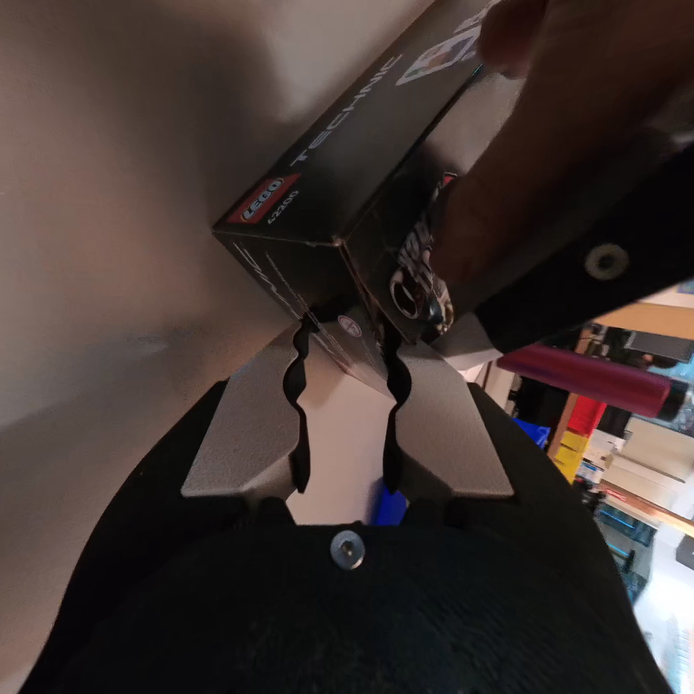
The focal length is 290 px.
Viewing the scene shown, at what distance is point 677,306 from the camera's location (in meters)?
0.317

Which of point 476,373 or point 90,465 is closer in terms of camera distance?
point 90,465

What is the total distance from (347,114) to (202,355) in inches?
5.27

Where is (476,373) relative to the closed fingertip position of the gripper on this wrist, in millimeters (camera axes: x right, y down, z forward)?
(199, 55, 293)

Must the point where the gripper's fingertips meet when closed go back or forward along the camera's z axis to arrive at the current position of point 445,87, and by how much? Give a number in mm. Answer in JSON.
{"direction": "back", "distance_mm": 53}

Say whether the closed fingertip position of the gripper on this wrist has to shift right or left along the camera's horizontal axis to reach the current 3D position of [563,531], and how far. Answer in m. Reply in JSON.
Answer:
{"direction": "right", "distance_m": 0.041}

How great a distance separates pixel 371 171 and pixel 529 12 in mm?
47

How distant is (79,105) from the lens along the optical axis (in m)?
0.097

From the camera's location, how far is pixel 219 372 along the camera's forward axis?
0.159 metres

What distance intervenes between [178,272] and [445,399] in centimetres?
12.4

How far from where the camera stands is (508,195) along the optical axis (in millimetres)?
67

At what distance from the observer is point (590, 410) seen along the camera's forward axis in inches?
57.02

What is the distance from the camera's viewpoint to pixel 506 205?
0.068 meters

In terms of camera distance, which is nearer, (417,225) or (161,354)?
(417,225)

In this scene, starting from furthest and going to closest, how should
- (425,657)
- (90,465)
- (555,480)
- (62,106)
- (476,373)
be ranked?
(476,373), (90,465), (62,106), (555,480), (425,657)

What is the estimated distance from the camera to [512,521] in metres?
0.057

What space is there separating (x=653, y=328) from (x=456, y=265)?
1.305 feet

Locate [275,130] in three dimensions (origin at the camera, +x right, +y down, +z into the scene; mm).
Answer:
(-35, -105, 142)

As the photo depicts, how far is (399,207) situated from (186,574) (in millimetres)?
101

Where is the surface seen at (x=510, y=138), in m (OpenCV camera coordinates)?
(0.035, -0.045, 0.062)

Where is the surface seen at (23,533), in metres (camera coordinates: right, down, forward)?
(-0.133, 0.077, 0.120)

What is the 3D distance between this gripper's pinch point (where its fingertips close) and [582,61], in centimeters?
11.6

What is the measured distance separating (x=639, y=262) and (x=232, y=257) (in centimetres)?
14.7

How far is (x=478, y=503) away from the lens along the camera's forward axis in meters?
0.060

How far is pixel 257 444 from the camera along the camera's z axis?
72 millimetres

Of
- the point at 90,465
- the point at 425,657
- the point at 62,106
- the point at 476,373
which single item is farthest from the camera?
the point at 476,373
